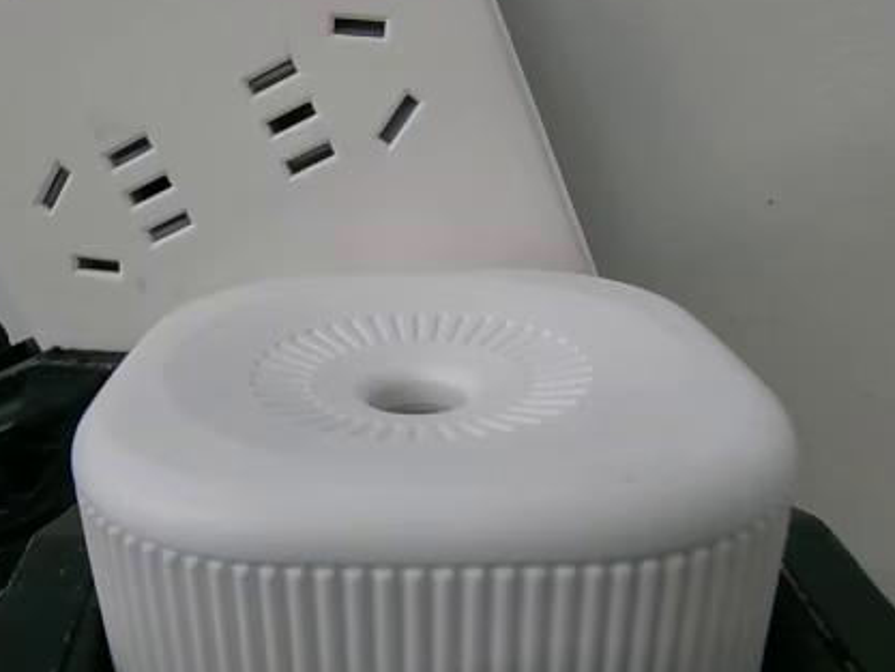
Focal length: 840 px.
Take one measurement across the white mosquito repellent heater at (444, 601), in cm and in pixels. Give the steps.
Actual span ≈ 5.1 cm
Edge pixels: (99, 601), (773, 601)
Span in the image = 773 - 99 = 674 px
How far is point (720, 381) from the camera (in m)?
0.068
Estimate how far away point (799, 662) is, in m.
0.067
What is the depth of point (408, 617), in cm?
5.5
